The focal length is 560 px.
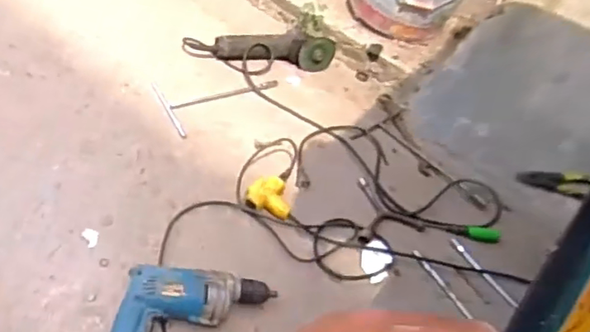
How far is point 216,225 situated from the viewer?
3.476 feet

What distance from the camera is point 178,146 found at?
1165mm

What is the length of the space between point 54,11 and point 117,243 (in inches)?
29.95

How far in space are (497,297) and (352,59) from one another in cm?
73.4

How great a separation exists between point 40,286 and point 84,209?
16.5 centimetres

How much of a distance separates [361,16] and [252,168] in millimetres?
698

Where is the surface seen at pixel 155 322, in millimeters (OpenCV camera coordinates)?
(-228, 256, 888)

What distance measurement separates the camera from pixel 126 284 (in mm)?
909

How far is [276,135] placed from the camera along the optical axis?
125.6 cm

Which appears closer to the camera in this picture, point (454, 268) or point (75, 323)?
point (75, 323)

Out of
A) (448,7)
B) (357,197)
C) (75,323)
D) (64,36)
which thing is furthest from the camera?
(448,7)

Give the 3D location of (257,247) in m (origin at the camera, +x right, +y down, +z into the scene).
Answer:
(-0.075, 0.151, 1.049)

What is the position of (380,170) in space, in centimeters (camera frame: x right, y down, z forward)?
(17.8, 1.0, 130.1)

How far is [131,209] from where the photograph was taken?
1.028 m

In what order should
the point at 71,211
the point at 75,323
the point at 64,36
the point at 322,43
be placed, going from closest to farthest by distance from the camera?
the point at 75,323
the point at 71,211
the point at 64,36
the point at 322,43

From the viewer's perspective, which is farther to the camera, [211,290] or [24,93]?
[24,93]

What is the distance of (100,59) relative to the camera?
130.9cm

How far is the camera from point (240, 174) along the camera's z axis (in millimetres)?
1151

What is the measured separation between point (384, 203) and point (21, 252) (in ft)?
2.394

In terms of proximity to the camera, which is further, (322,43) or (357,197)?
(322,43)

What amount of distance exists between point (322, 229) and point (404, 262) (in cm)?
16.3

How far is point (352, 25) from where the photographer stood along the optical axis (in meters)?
1.673

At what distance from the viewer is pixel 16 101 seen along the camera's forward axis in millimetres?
1107
